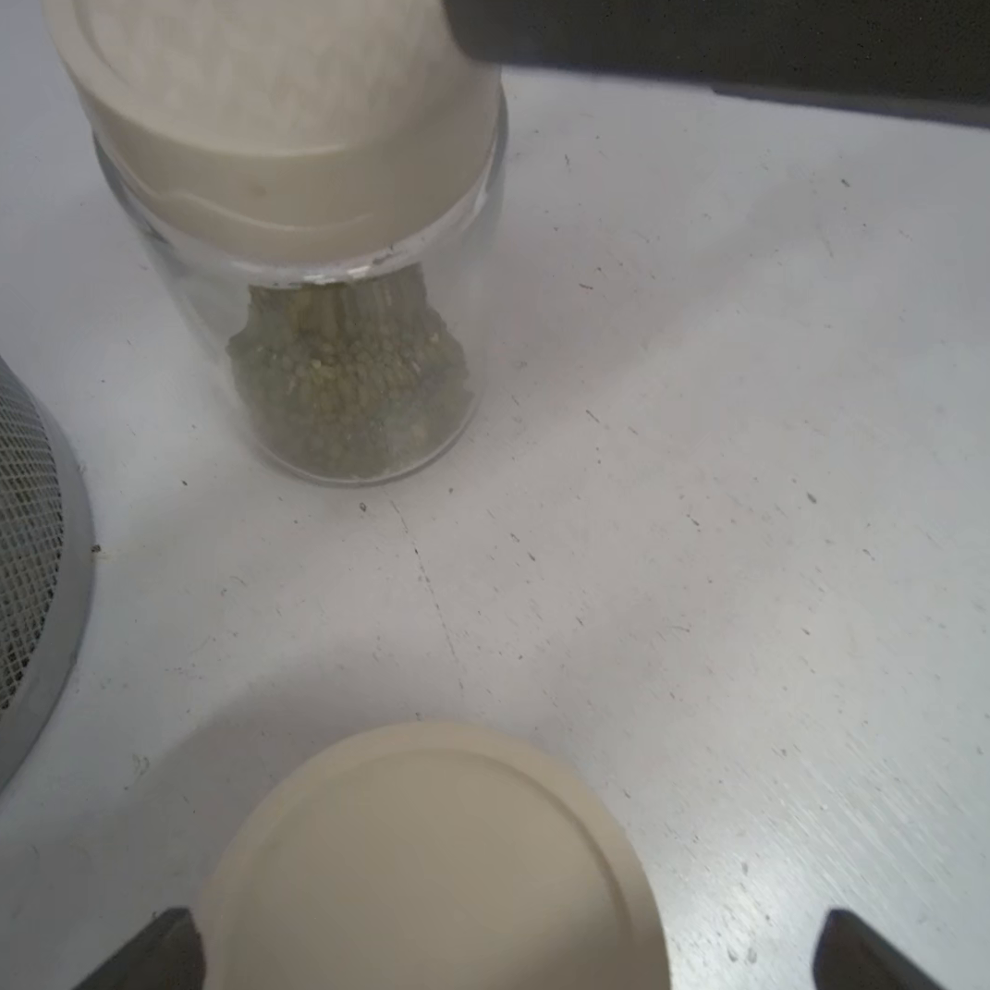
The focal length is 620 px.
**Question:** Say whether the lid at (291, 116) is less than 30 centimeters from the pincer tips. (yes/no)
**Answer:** Yes

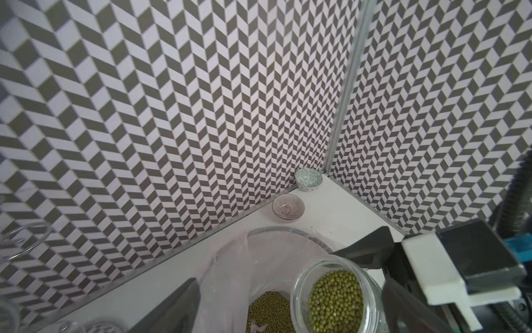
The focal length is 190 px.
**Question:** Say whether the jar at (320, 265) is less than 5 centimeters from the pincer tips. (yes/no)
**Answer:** No

